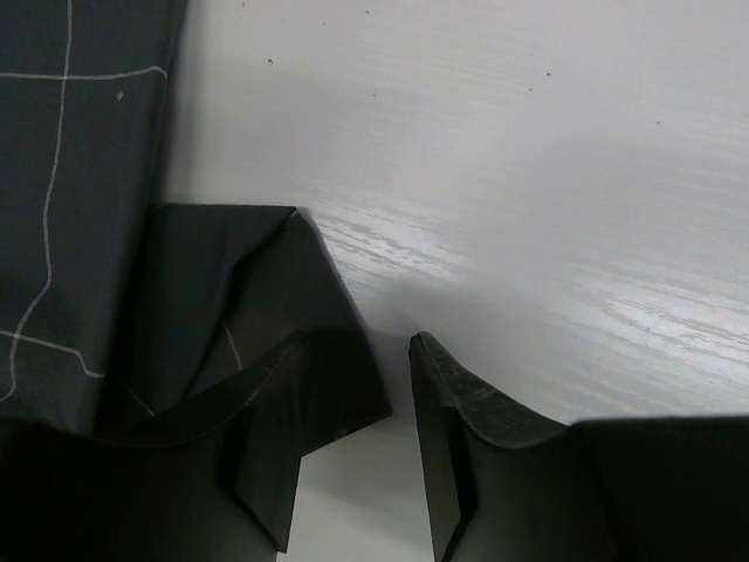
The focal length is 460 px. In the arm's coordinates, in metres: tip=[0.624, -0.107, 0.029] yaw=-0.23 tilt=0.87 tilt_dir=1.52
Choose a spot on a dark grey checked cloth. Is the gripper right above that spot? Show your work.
Dark grey checked cloth: pixel (125, 319)
Going straight down, the gripper lands at: (359, 337)
Offset right in the image ≈ -0.088 m
Offset up in the image ≈ 0.005 m
Image right, in the arm's axes = (cos(yaw), sin(yaw)) = (cos(-0.23), sin(-0.23)) = (0.974, -0.228)
Image up, in the arm's axes = (-sin(yaw), cos(yaw)) = (0.228, 0.974)
Move = offset right × image right + offset up × image up = -0.088 × (0.974, -0.228) + 0.005 × (0.228, 0.974) = (-0.085, 0.025) m
New position = tip + move = (0.624, -0.107) + (-0.085, 0.025) = (0.539, -0.082) m
Distance to move = √((-0.085)² + 0.025²) = 0.089 m
Lined up (within 0.02 m)? 0.089 ≥ 0.02, so no
